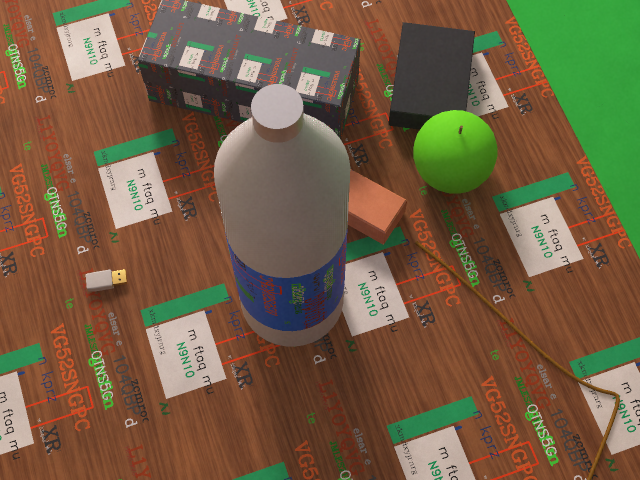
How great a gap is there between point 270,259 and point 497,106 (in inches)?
14.01

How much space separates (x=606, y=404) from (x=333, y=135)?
34.9cm

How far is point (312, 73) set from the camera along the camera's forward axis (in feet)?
2.892

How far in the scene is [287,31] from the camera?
89.9 cm

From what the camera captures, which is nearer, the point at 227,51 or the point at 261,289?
the point at 261,289

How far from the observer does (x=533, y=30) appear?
1.914m

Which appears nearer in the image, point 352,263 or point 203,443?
point 203,443

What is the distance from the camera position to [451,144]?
856 millimetres

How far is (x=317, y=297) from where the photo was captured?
0.764 metres

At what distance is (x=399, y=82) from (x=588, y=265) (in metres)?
0.233

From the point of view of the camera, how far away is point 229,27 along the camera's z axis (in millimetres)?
901

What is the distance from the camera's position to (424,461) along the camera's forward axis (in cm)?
81.4

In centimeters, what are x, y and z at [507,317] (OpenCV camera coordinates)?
(15.8, 6.5, 86.3)

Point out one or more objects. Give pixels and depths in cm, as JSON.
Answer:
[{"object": "USB stick", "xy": [105, 280], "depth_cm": 86.9}]

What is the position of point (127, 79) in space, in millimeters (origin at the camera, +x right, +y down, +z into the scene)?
(-181, -151, 959)

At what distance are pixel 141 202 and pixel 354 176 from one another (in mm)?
191

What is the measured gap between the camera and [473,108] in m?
0.946

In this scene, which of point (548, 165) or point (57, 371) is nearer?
point (57, 371)
